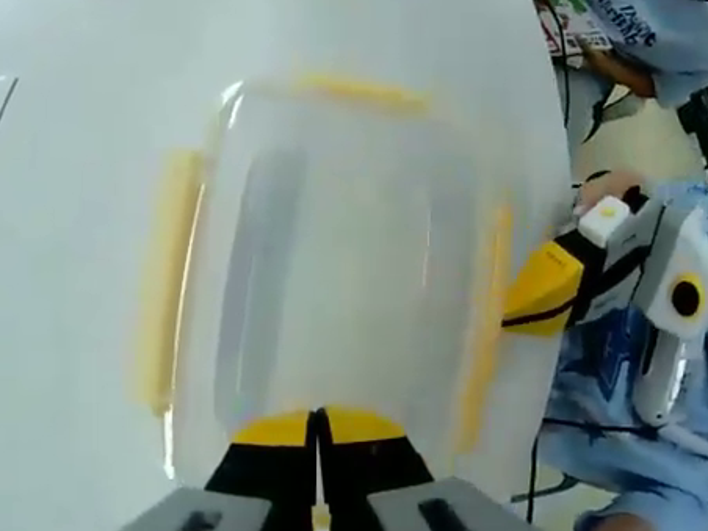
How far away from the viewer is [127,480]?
165 millimetres

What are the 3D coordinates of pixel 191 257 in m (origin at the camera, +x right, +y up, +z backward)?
(-0.098, 0.004, -0.184)

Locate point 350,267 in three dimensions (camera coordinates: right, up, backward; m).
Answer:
(-0.002, -0.001, -0.197)

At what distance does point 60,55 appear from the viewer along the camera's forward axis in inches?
6.76

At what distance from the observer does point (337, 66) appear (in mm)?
206

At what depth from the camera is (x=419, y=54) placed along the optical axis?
21.6 cm

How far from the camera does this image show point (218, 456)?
7.00 inches

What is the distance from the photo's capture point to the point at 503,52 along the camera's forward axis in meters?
0.23

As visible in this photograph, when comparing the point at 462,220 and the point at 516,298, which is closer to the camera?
the point at 516,298

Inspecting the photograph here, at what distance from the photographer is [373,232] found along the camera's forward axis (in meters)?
0.20

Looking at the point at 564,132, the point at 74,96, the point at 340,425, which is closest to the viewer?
the point at 340,425

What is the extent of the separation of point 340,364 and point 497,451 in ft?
0.47

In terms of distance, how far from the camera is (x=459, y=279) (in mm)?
207

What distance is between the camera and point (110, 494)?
0.16 meters

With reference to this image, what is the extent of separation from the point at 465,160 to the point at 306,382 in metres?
0.18

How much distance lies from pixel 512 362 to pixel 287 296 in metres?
0.16

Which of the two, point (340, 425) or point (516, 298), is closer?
point (340, 425)

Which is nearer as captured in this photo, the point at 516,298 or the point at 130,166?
the point at 516,298

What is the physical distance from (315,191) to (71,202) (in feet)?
0.60

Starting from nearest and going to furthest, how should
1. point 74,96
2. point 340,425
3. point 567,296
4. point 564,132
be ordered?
point 340,425 → point 567,296 → point 74,96 → point 564,132

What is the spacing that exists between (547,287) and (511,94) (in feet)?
0.59

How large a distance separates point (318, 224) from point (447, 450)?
0.18m

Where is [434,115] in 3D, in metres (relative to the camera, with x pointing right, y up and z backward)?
(0.060, 0.105, -0.213)
